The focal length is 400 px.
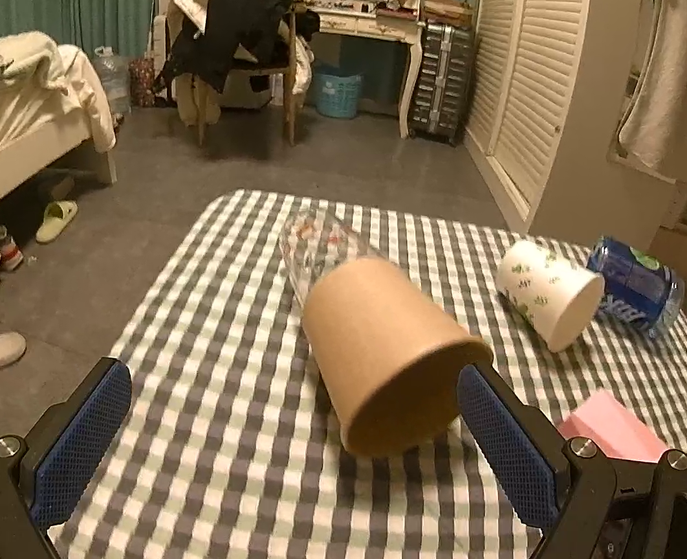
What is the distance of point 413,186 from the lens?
1.731 meters

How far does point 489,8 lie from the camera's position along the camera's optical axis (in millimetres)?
1853

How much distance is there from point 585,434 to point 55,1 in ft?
12.528

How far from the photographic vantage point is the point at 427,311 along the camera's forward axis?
194 mm

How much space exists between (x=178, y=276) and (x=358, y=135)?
207.3 cm

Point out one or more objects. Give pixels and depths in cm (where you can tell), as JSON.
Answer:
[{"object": "clear plastic cup", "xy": [315, 240]}, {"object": "wardrobe", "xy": [535, 33], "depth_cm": 134.4}, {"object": "brown paper cup", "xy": [386, 357], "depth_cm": 17.3}]

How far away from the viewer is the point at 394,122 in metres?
2.490

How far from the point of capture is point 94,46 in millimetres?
2422

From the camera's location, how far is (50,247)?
1048 millimetres

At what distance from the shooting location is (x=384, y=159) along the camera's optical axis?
6.390ft

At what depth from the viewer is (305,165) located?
175.6cm

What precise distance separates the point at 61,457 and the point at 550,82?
1653mm

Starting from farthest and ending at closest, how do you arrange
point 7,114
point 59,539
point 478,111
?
point 478,111 > point 7,114 > point 59,539

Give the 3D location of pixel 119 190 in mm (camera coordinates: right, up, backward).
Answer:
(-890, 348, -1386)

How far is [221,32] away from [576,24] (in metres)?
1.320

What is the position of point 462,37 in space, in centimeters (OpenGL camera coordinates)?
(71.0, 131.9, -186.5)

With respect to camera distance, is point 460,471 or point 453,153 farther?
point 453,153

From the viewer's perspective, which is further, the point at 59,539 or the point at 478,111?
the point at 478,111
